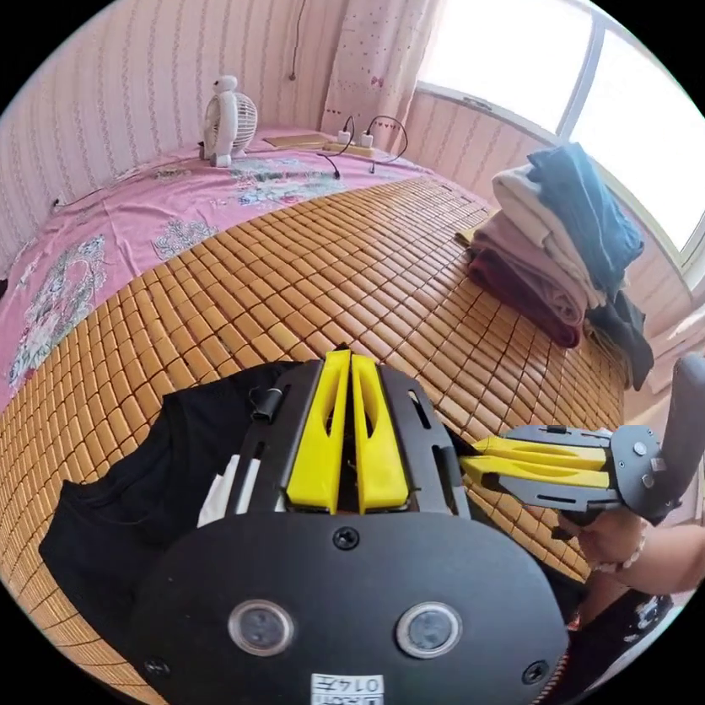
1. depth of the spot at (x=443, y=291)
Around 0.341m
2. Depth of the spot at (x=335, y=260) from the viewer?
Around 0.340m
3. how far away is the spot at (x=267, y=410) from the camera in this shot
Around 0.083m
4. Estimate how far the spot at (x=460, y=255) lies from the spot at (x=267, y=410) in the physical scene.
Around 0.456m
5. What is the distance between the camera and the spot at (x=221, y=393)?
Around 0.205m
6. The spot at (x=266, y=383) vs the spot at (x=460, y=255), which is nearer the lens?
The spot at (x=266, y=383)
7. distance from camera to the spot at (x=228, y=380)?
Around 0.212m
